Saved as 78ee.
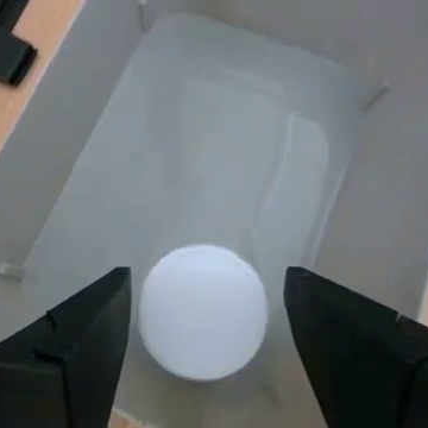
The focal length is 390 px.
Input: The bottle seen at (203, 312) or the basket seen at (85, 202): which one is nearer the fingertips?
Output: The bottle
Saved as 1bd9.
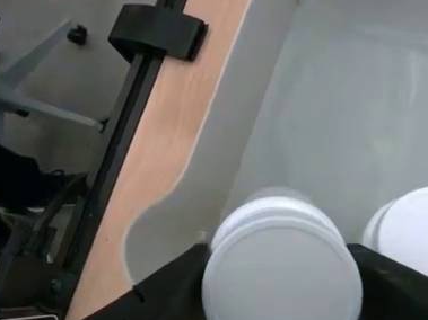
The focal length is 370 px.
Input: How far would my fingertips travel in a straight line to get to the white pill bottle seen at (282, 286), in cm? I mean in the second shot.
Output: 2.7 cm
